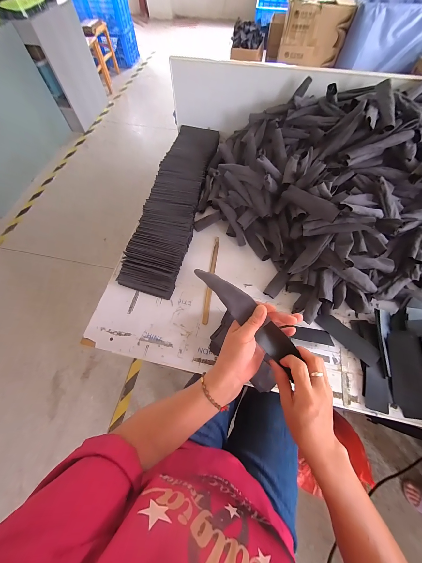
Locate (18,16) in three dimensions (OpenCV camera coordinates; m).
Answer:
(-1.477, -2.030, 1.608)

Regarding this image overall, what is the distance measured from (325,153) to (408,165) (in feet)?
0.687

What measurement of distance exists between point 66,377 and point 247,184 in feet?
4.567

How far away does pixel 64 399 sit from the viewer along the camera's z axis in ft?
3.724

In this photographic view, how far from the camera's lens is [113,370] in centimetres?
119.5

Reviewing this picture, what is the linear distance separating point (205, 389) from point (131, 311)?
31.9 centimetres

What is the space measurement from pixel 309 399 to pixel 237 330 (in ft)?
0.419

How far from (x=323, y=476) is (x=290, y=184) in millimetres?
574

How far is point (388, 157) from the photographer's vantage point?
1.912 feet

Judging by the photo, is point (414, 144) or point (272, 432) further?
point (414, 144)

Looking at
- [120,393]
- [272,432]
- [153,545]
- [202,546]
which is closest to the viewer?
[153,545]

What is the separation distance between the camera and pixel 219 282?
351mm

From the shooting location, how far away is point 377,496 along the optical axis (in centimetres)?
97.5

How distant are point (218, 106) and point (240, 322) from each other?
86.2 cm

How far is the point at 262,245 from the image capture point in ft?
2.062

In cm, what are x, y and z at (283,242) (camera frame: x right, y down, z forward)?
(19.9, -10.8, 57.4)

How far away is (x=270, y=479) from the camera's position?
17.24 inches

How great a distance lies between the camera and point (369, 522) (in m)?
0.256

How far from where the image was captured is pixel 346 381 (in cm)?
47.4

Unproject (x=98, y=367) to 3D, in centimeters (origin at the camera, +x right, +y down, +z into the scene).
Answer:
(-64.4, 49.5, 120.2)

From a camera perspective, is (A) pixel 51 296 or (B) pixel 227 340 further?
(A) pixel 51 296

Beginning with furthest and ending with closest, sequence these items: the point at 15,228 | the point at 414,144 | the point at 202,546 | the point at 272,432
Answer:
the point at 15,228 → the point at 414,144 → the point at 272,432 → the point at 202,546

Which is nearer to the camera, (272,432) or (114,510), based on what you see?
(114,510)
